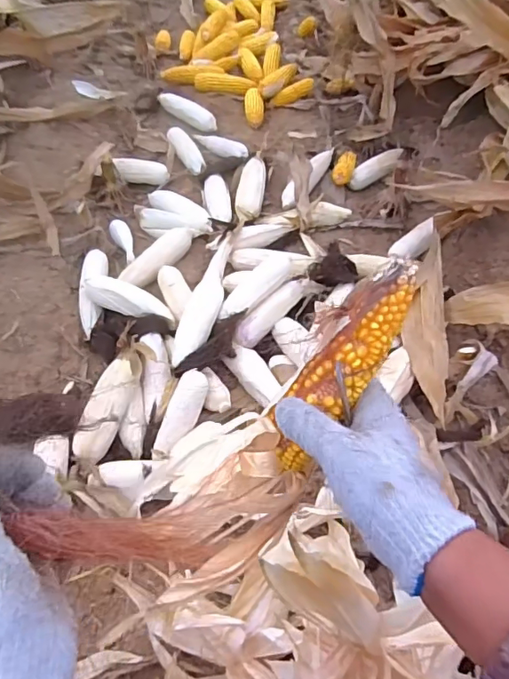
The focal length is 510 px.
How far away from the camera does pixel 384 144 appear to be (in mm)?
1416

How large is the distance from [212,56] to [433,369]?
1.29 m

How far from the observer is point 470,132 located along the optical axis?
133.5 cm

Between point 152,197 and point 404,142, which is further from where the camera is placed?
point 404,142

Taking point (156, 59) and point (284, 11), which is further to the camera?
point (284, 11)

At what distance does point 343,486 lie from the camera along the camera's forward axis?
337 millimetres

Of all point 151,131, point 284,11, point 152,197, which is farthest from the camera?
point 284,11

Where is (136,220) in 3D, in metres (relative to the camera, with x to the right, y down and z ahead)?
(-0.288, -0.289, 1.247)

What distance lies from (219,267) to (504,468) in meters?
0.65

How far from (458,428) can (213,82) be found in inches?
47.22

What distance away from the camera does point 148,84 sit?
159.6 centimetres

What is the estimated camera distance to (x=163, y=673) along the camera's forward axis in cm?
69.6

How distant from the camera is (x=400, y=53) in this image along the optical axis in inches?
51.50

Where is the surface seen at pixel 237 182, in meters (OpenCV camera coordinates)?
(-0.041, -0.380, 1.240)

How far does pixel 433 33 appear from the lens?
1296mm

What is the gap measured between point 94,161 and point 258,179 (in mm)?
375

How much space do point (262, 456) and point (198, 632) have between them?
0.39 meters

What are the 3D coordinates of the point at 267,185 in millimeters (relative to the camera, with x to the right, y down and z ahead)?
(33, -387, 1284)

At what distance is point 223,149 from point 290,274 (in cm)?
48.7

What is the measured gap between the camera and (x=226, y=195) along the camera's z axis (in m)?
1.23

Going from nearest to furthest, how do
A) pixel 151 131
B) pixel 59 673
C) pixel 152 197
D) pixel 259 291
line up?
1. pixel 59 673
2. pixel 259 291
3. pixel 152 197
4. pixel 151 131

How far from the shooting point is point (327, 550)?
1.706ft

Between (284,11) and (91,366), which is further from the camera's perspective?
(284,11)
